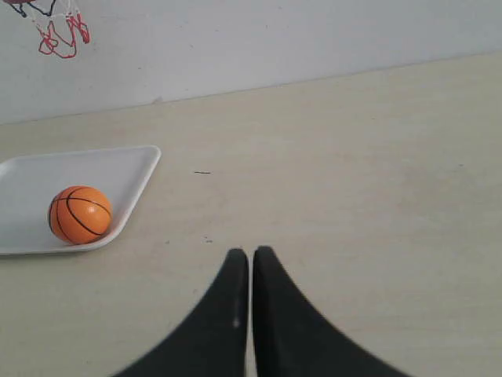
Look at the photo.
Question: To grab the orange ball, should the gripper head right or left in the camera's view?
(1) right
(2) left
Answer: 2

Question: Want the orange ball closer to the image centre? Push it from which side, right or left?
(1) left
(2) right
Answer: 1

